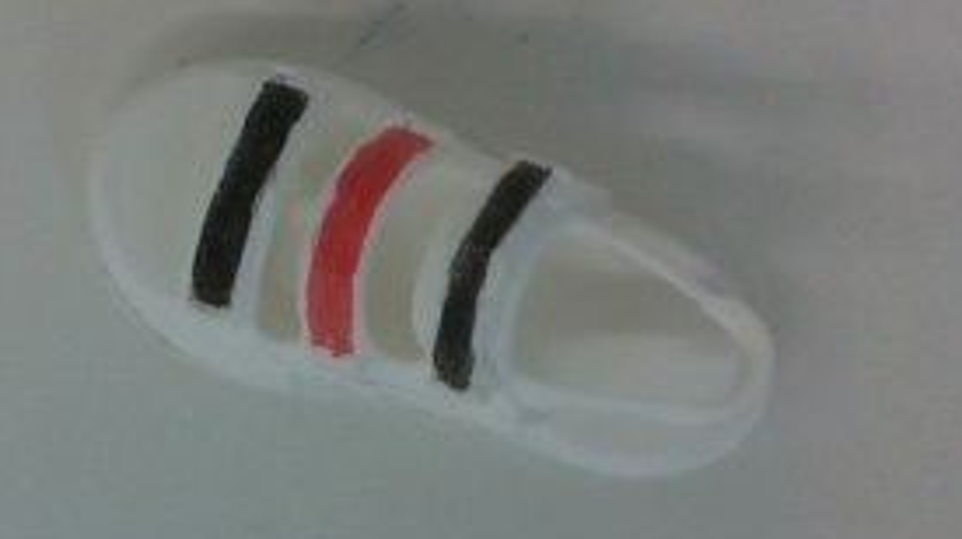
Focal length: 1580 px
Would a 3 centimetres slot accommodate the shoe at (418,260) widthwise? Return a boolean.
False

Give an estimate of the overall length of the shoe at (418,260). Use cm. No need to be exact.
About 13 centimetres.

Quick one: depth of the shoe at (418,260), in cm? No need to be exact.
About 26 centimetres.

